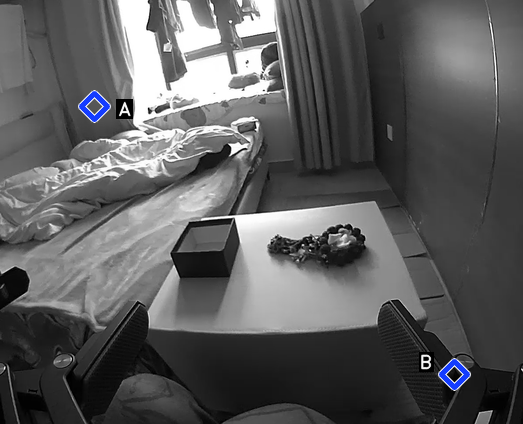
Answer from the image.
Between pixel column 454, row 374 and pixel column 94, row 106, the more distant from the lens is pixel column 94, row 106.
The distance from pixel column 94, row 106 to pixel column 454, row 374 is 259 centimetres.
